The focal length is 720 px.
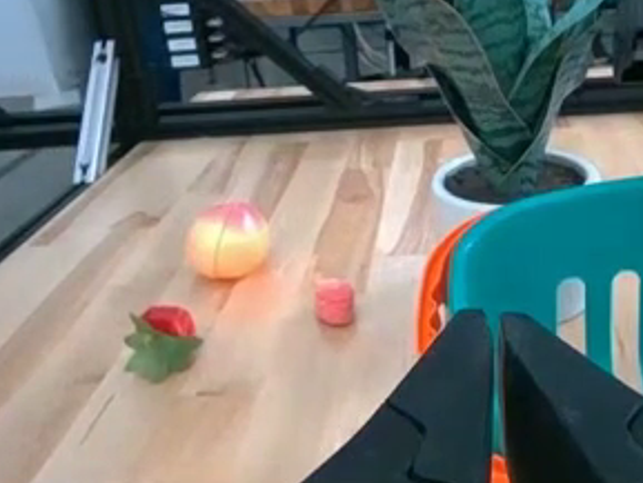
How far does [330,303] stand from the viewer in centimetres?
43.6

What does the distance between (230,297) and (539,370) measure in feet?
1.352

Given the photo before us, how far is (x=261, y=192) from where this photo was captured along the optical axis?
2.062 feet

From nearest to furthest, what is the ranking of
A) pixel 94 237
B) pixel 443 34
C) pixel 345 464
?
pixel 345 464, pixel 443 34, pixel 94 237

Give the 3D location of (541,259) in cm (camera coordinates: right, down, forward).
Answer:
(9.0, 0.7, 28.8)

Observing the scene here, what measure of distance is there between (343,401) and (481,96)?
17.8cm

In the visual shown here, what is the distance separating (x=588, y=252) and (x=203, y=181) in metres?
0.441

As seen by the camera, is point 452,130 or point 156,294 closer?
point 156,294

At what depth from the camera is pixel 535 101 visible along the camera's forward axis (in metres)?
0.378

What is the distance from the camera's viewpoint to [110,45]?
73.6 cm

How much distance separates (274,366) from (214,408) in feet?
0.138

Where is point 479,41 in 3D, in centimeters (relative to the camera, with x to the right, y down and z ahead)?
(8.4, -10.7, 37.6)

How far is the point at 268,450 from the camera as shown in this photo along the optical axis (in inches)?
13.87

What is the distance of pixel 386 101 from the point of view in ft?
2.443

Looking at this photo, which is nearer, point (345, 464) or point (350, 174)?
point (345, 464)

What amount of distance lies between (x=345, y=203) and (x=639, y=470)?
1.751 feet

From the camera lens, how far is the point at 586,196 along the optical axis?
283 millimetres

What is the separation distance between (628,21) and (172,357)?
0.949 ft

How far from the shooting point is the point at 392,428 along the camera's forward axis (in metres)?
0.071

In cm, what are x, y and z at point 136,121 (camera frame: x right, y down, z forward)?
(-18.3, -12.3, 77.3)

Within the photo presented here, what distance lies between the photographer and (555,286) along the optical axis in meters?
0.293

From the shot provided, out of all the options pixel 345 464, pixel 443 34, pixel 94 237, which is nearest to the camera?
pixel 345 464

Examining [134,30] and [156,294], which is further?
[134,30]
